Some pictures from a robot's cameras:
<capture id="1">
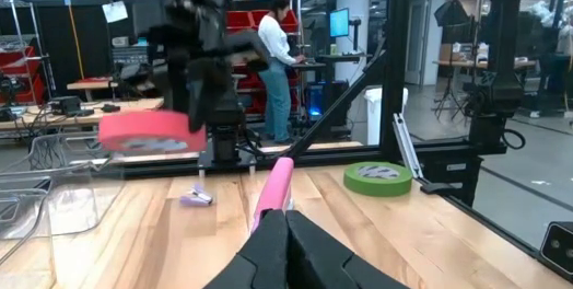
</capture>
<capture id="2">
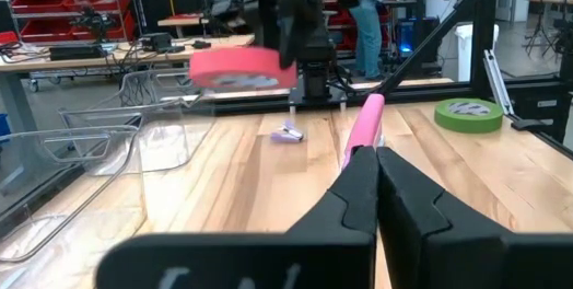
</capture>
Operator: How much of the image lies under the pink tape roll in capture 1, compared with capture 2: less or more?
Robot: Less.
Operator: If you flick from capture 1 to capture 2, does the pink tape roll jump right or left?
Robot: Right.
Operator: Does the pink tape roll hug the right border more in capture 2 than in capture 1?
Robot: Yes.
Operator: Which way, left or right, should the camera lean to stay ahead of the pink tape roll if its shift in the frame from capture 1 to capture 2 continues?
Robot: Right.
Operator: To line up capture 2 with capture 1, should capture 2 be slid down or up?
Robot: Down.
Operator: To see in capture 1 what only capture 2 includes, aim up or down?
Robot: Down.
